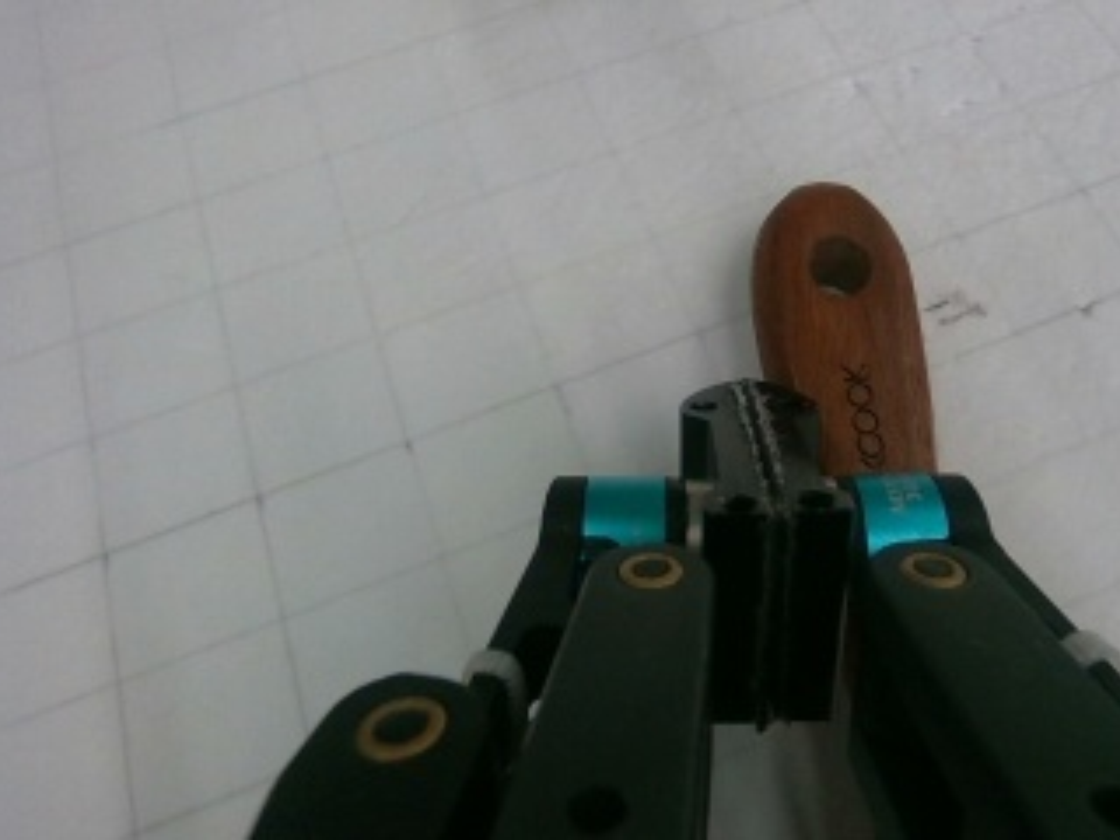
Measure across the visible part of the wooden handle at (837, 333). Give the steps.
True size ~ 2.2 cm
Edge pixels: (761, 346), (916, 320)
Size in pixels = sqrt((916 - 761)**2 + (346 - 320)**2) = 157 px
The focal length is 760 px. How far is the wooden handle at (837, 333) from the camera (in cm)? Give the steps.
Distance from the camera = focal length * true size / size in pixels = 760 * 2.2 / 157 = 10.6 cm
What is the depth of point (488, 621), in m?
0.107
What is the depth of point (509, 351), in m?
0.122
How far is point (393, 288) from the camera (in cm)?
12.7
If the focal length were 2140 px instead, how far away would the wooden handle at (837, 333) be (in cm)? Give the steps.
Distance from the camera = focal length * true size / size in pixels = 2140 * 2.2 / 157 = 30.0 cm
